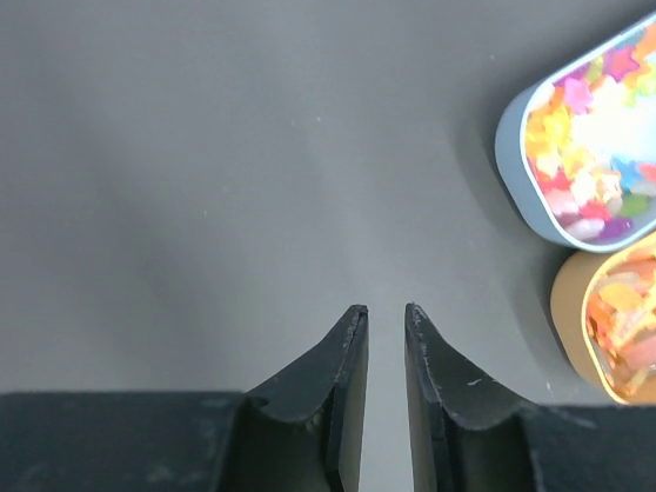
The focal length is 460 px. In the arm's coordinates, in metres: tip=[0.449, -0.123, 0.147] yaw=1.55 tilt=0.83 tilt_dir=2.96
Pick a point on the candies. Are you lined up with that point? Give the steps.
Candies: pixel (588, 185)
Spot straight below the gripper: (351, 279)
Offset right in the image: about 0.140 m
Offset up in the image: about 0.055 m
Image right, in the arm's axes = (cos(yaw), sin(yaw)) = (cos(1.55), sin(1.55)) = (0.021, 1.000)
Image up, in the arm's axes = (-sin(yaw), cos(yaw)) = (-1.000, 0.021)
Move = offset right * image right + offset up * image up = 0.140 * (0.021, 1.000) + 0.055 * (-1.000, 0.021) = (-0.052, 0.141) m
Goal = tip + move = (0.449, -0.123) + (-0.052, 0.141) = (0.397, 0.018) m
Length of the move = sqrt((-0.052)^2 + 0.141^2) = 0.150 m
Lined up (within 0.02 m)? 0.150 >= 0.02, so no
